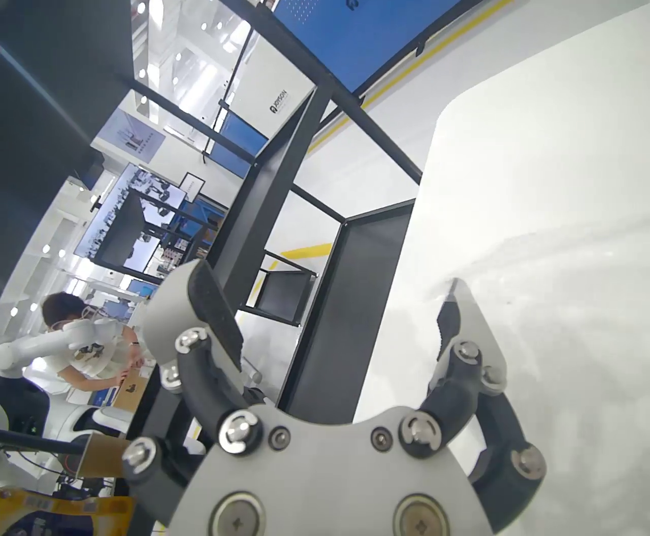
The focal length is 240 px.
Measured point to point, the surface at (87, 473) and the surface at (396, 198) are 1.429 m apart.
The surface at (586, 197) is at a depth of 0.140 m.
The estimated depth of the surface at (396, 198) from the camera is 1.335 m.
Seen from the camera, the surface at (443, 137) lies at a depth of 0.267 m.
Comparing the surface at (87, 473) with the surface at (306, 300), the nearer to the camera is the surface at (87, 473).
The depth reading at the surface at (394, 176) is 1.423 m.
